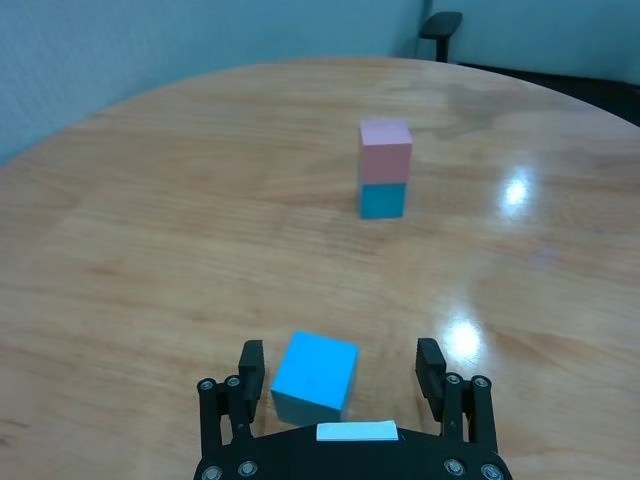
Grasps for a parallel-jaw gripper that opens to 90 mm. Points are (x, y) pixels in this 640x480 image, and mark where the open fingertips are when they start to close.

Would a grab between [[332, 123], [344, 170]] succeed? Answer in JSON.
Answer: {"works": false, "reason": "finger_hits_object"}

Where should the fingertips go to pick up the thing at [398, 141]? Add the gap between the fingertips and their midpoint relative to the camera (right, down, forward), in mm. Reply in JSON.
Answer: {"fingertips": [[343, 174], [419, 171]], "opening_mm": 51, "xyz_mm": [44, -48, 265]}

